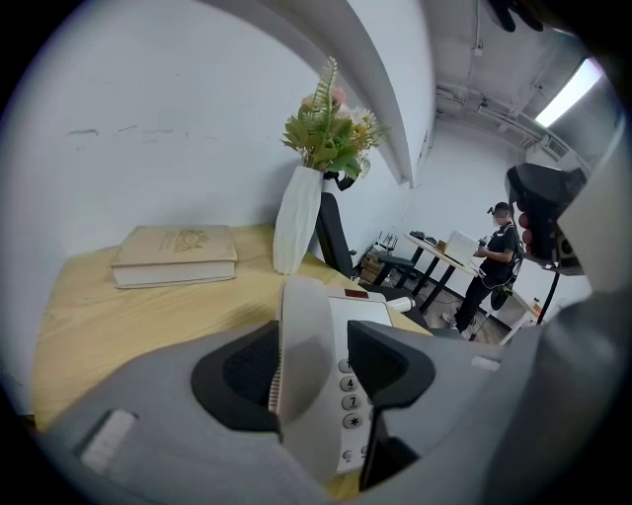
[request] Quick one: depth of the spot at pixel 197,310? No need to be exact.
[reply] 18 cm
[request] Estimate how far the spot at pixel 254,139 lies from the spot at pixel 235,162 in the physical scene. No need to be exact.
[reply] 9 cm
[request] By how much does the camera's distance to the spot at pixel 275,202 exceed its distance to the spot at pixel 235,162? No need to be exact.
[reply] 18 cm
